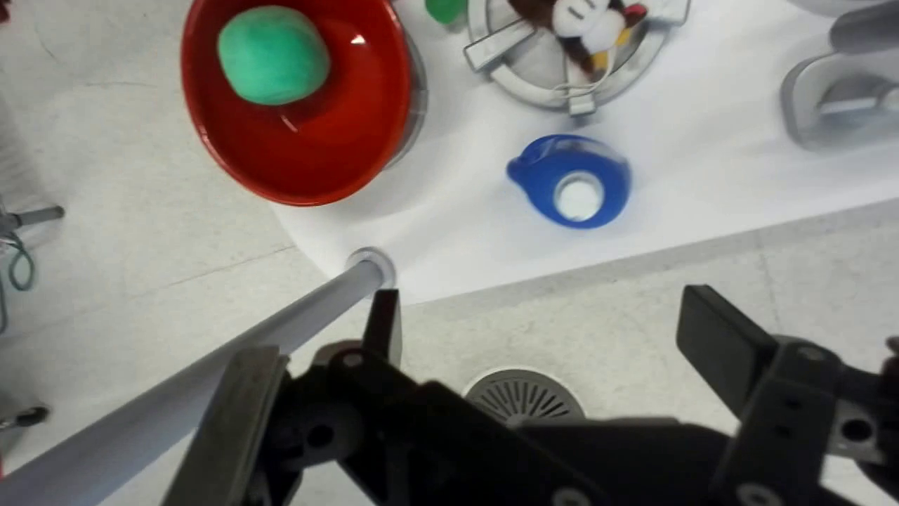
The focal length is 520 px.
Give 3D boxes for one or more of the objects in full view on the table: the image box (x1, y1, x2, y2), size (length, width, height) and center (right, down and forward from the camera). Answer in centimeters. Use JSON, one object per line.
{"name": "blue bottle", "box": [507, 135, 631, 229], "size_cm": [6.9, 4.4, 10.5], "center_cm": [7.6, -5.1, 32.5]}
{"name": "green object", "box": [218, 6, 330, 105], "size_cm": [5.8, 5.5, 8.6], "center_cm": [-10.6, -13.5, 35.9]}

